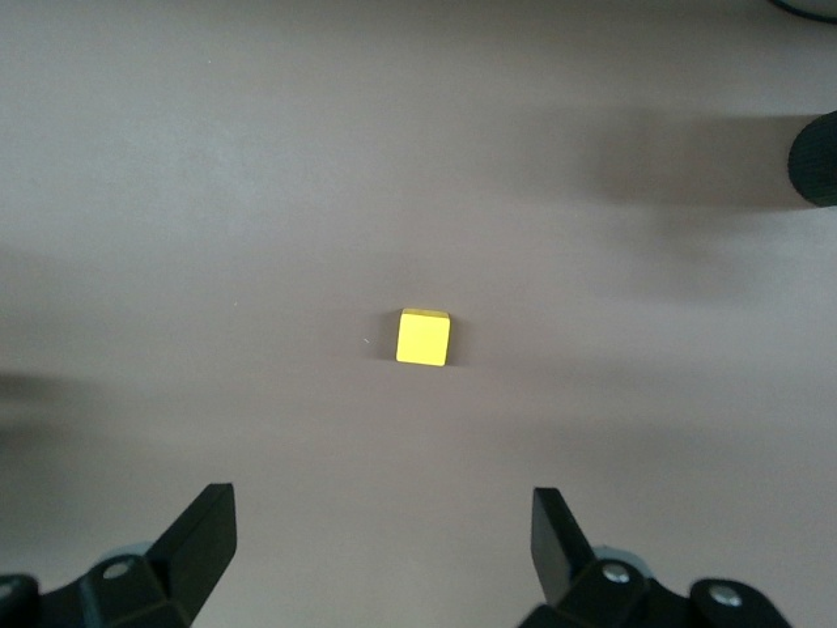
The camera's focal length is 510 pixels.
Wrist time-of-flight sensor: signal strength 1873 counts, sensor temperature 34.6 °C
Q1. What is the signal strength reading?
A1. The signal strength is 1873 counts.

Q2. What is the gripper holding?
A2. The gripper isn't holding anything.

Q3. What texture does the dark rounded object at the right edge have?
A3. A fine mesh-like texture

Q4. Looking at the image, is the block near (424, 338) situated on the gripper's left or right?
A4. right

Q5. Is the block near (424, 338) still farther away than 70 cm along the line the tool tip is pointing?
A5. No

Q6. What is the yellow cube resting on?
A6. The yellow cube is on a plain, light grey surface.

